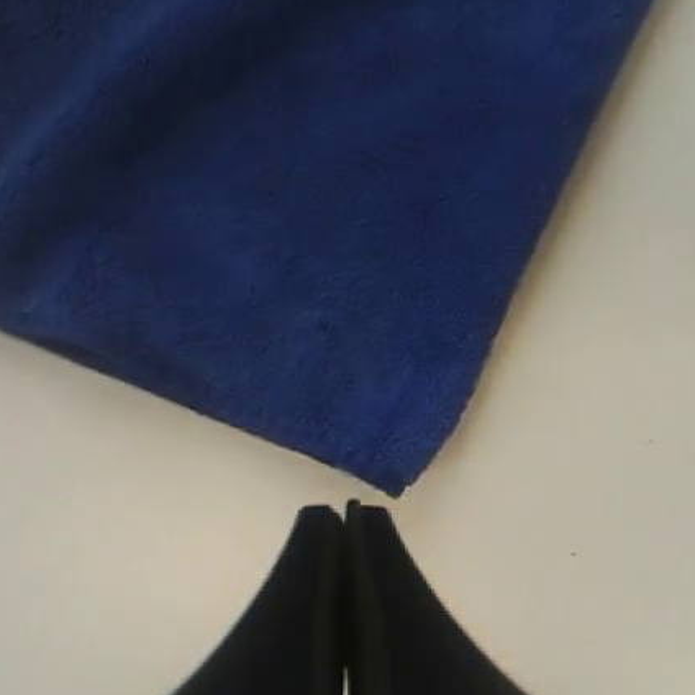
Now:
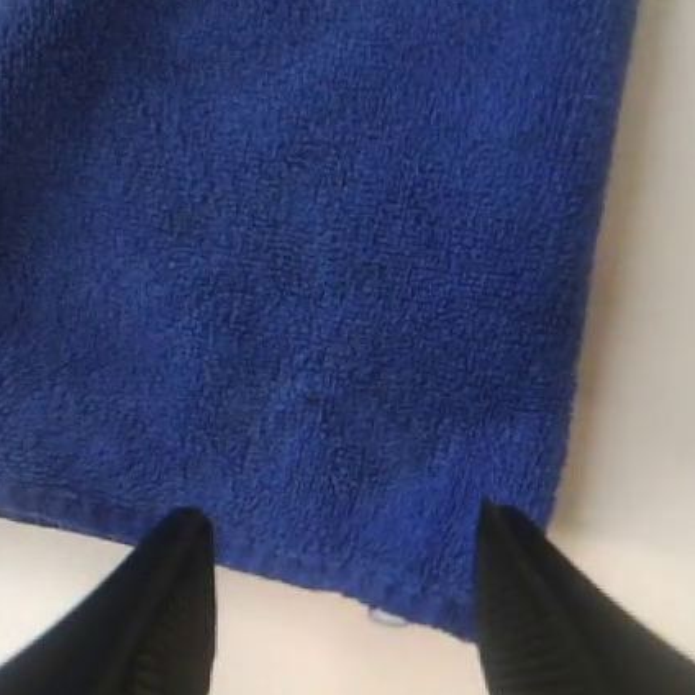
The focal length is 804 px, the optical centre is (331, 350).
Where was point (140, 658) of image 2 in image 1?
on the gripper
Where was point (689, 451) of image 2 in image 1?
[535, 406]
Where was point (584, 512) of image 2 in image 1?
[463, 432]
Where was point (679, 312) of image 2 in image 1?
[550, 319]
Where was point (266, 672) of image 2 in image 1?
[224, 505]
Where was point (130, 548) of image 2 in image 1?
on the gripper
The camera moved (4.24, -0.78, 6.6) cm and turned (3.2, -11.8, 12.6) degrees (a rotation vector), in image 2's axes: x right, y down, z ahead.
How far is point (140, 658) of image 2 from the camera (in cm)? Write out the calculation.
Match in image 1: it moves with the camera, so can't triangulate
Estimated depth ≈ 9.6 cm
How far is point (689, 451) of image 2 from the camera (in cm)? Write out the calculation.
Match in image 1: (535, 406)
Lens distortion: small
Corrected for the turn = (535, 406) rotated by (-3.2, 11.8, -12.6) degrees = (737, 388)
Shift in y = 388 - 451 = -63 px
Pixels from centre = 388 - 350 = 38 px
Depth = (focal length * move down - pixels from centre * move ahead) / shift = (804 * (-0.78) - 38 * 6.6) / (-63) = (-627.12 - 250.8) / (-63) = -877.92 / (-63) = 13.9 cm
